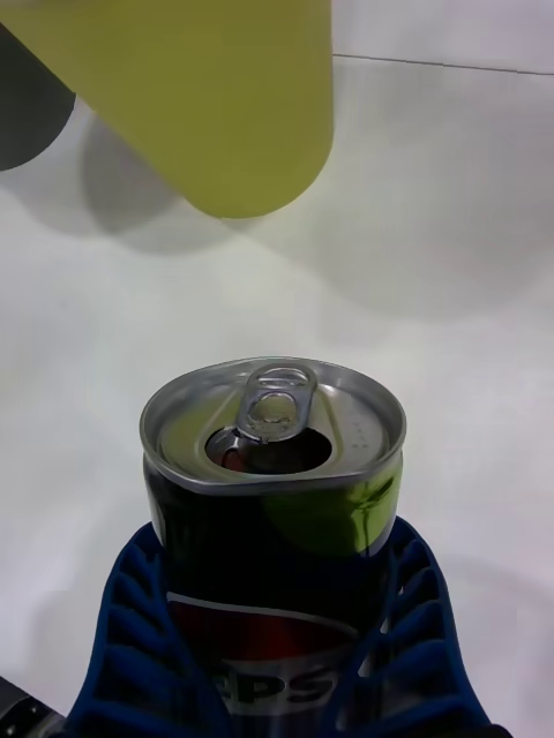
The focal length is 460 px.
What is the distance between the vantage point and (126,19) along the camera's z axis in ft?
0.622

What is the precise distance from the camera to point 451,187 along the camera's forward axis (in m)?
0.352

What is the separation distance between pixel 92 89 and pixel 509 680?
418mm

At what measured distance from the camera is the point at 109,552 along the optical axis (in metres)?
0.359

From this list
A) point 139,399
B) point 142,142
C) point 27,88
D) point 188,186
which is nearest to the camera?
point 142,142

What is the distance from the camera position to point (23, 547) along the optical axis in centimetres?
37.9

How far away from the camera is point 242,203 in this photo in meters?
0.365

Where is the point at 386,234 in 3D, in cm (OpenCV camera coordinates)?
(9.0, -10.9, 35.7)

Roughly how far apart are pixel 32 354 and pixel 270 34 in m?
0.330

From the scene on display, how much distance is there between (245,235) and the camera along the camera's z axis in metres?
0.387

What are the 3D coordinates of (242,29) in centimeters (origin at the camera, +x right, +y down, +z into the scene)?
(-1.4, -16.4, 21.4)

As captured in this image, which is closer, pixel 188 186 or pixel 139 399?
pixel 188 186

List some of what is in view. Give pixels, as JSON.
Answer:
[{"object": "can", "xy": [270, 506]}]

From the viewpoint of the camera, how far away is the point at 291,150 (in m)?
0.321

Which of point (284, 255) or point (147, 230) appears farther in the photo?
point (147, 230)

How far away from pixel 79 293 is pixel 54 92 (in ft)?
0.672

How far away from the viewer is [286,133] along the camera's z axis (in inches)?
11.82

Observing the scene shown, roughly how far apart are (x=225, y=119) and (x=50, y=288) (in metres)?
0.253
